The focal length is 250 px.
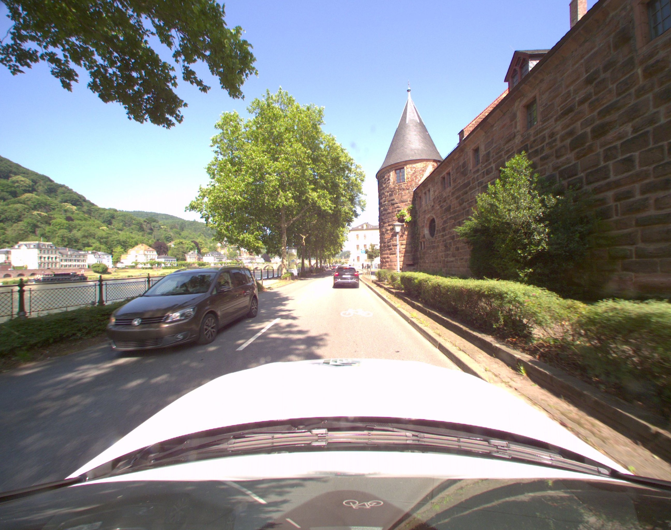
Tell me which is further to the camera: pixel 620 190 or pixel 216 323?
pixel 620 190

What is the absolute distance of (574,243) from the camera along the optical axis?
782cm

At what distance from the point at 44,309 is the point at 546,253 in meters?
16.8

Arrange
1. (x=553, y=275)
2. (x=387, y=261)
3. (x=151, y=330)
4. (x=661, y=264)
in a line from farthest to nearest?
(x=387, y=261) → (x=553, y=275) → (x=661, y=264) → (x=151, y=330)

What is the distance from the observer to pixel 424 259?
2407 cm

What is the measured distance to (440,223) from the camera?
19.9 metres

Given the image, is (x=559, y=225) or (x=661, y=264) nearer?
(x=661, y=264)

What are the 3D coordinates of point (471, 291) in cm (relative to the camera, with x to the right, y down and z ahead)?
(249, 53, 476)

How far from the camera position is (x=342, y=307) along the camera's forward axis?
30.7ft

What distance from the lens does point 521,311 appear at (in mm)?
3491

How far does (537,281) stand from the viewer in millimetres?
8766

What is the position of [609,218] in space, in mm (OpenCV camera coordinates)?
(7969, -1327, 7435)

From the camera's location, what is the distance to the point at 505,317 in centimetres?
406

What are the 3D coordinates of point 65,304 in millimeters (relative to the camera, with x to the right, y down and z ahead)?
(-9916, 1467, 9048)

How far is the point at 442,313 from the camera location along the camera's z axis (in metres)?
6.07

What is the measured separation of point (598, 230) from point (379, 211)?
2224cm

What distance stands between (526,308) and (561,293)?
7.16 metres

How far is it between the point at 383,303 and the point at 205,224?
2776cm

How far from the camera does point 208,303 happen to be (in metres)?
5.38

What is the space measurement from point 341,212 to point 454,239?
57.3 feet

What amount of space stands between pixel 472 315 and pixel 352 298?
7.46 m

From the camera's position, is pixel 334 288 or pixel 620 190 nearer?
pixel 620 190

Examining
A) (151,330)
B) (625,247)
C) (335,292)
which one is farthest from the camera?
(335,292)
